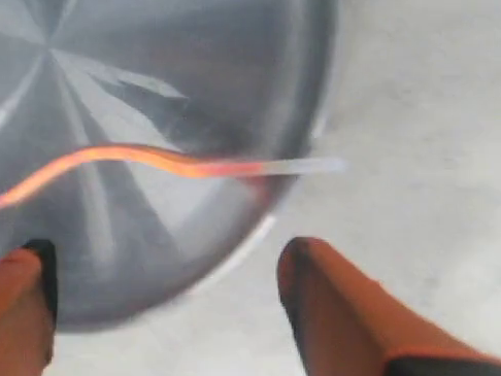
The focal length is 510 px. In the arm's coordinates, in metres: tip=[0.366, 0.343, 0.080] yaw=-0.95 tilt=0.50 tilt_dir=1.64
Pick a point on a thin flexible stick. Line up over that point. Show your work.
Thin flexible stick: at (188, 167)
Going straight down, the gripper lands at: (266, 206)
Offset right in the image ≈ -0.034 m
Offset up in the image ≈ 0.012 m
Image right, in the arm's axes = (cos(yaw), sin(yaw)) = (cos(-0.95), sin(-0.95)) = (0.582, -0.813)
Image up, in the arm's axes = (-sin(yaw), cos(yaw)) = (0.813, 0.582)
Move = offset right × image right + offset up × image up = -0.034 × (0.582, -0.813) + 0.012 × (0.813, 0.582) = (-0.010, 0.035) m
New position = tip + move = (0.366, 0.343) + (-0.010, 0.035) = (0.356, 0.378) m
Distance to move = √((-0.010)² + 0.035²) = 0.036 m
Lined up before moving (within 0.02 m)? 0.036 ≥ 0.02, so no
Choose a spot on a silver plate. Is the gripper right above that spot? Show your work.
Silver plate: at (21, 39)
Going straight down, the gripper lands at: (266, 206)
Offset right in the image ≈ -0.123 m
Offset up in the image ≈ 0.067 m
Image right, in the arm's axes = (cos(yaw), sin(yaw)) = (cos(-0.95), sin(-0.95)) = (0.582, -0.813)
Image up, in the arm's axes = (-sin(yaw), cos(yaw)) = (0.813, 0.582)
Move = offset right × image right + offset up × image up = -0.123 × (0.582, -0.813) + 0.067 × (0.813, 0.582) = (-0.017, 0.139) m
New position = tip + move = (0.366, 0.343) + (-0.017, 0.139) = (0.349, 0.482) m
Distance to move = √((-0.017)² + 0.139²) = 0.140 m
Lined up (within 0.02 m)? 0.140 ≥ 0.02, so no
